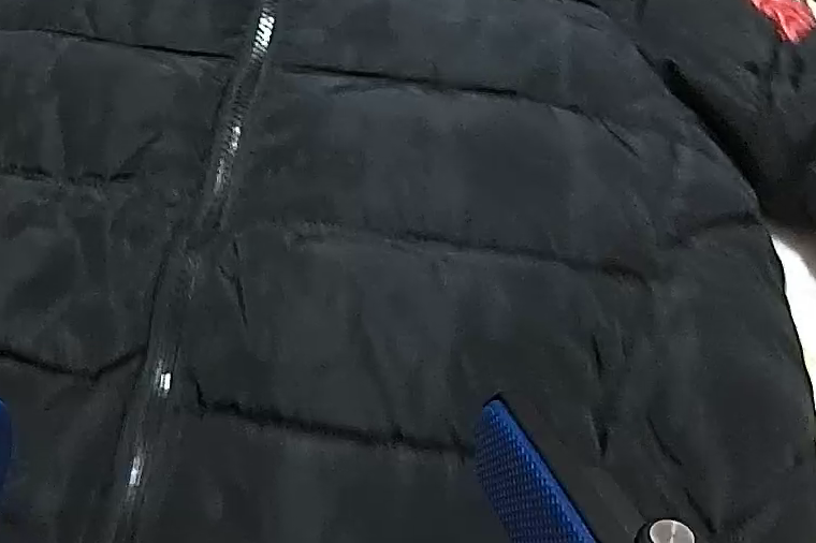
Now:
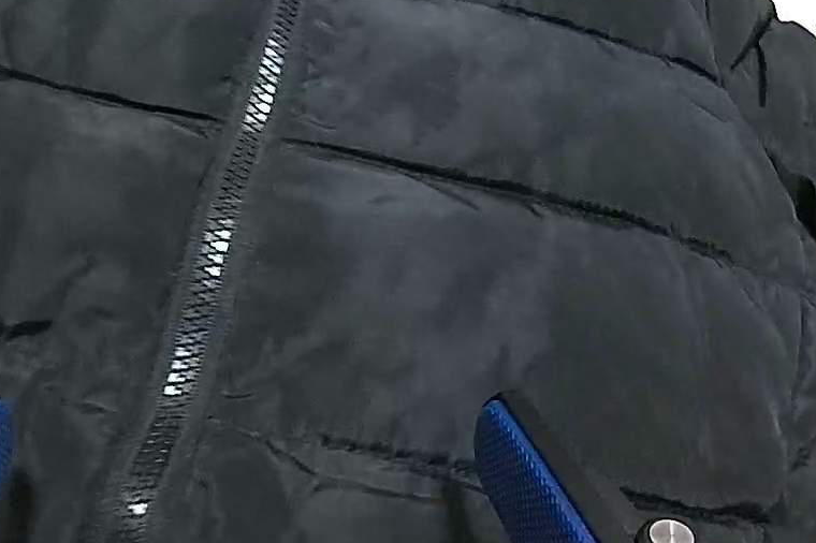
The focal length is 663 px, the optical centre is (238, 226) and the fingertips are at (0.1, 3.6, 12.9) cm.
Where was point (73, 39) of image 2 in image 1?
[134, 15]
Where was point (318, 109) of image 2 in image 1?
[299, 45]
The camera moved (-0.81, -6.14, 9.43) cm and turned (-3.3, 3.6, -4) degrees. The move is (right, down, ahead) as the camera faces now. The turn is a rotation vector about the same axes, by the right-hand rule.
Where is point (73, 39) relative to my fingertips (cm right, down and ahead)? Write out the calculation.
Same point in image 1: (134, 15)
Lens distortion: too large to triangulate
Estimated depth ≈ 18.9 cm
Right of the camera ≈ -4.9 cm
Down from the camera ≈ -5.6 cm
Offset = (right, down, depth) - fingertips = (-4.9, -5.6, 18.9) - (0.1, 3.6, 12.9) = (-5.0, -9.2, 6.0) cm
Between the fingers? no
